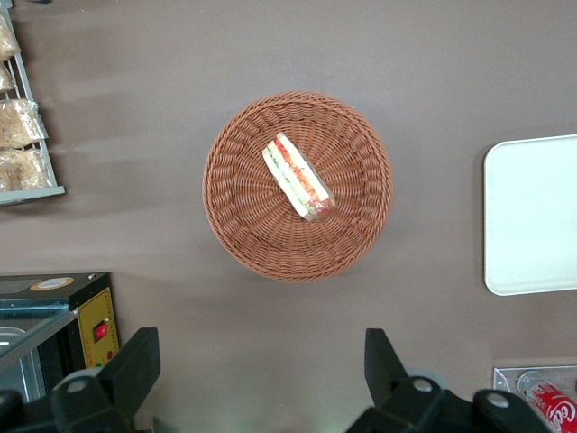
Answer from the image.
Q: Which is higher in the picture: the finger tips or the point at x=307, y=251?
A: In the picture, the point at x=307, y=251 appears higher than the finger tips.
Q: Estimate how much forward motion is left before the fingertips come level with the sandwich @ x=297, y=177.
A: I'd say 0.340 meters.
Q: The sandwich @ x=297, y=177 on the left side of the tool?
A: no
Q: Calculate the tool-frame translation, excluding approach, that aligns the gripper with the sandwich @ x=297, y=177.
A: Shift 0.024 meters to the right and 0.058 meters up.
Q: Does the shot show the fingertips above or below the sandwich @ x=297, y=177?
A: In the shot, the fingertips are below the sandwich @ x=297, y=177.
